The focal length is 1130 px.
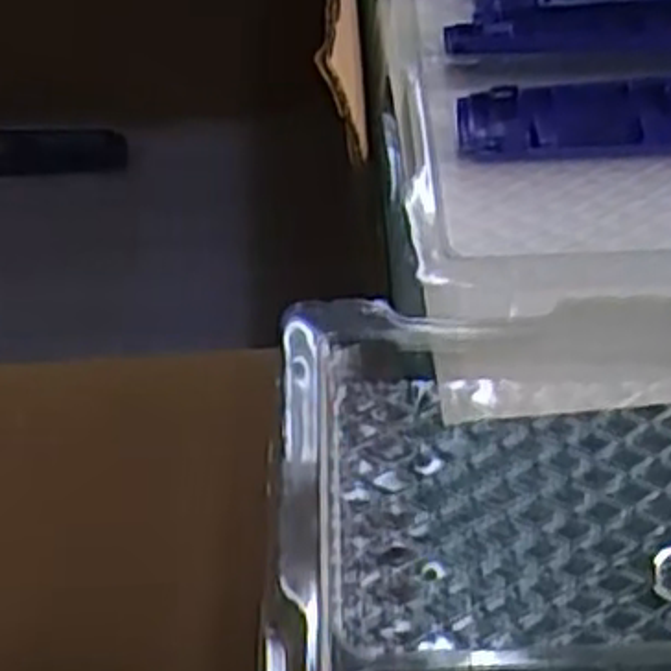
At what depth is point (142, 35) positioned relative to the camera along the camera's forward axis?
81.0 centimetres

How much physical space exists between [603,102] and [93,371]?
0.855 ft

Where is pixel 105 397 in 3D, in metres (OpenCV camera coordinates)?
(-0.105, 0.028, 0.530)

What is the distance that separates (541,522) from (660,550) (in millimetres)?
38

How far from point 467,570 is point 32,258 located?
571 mm

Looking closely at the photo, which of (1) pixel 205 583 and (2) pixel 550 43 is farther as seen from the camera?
(1) pixel 205 583

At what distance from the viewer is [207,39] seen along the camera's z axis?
0.815m

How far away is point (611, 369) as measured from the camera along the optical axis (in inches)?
14.94

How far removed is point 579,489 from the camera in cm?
36.3

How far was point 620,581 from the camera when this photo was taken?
349 millimetres

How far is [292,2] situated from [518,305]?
46.7cm

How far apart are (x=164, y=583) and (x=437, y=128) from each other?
248 millimetres

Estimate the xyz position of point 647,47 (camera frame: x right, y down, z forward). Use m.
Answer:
(0.129, -0.119, 0.457)

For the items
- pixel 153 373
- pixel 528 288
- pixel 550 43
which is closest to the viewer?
pixel 528 288

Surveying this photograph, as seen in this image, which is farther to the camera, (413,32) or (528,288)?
(413,32)

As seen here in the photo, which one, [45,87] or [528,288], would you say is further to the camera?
[45,87]

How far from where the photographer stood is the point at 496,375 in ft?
1.249

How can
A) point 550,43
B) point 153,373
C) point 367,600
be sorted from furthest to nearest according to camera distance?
point 153,373 > point 550,43 > point 367,600

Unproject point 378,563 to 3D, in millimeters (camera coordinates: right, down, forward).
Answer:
(13, 70, 350)

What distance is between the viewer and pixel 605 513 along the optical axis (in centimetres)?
35.9

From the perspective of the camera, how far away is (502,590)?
34.6 cm

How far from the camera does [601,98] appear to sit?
0.449m

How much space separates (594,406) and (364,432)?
0.260ft
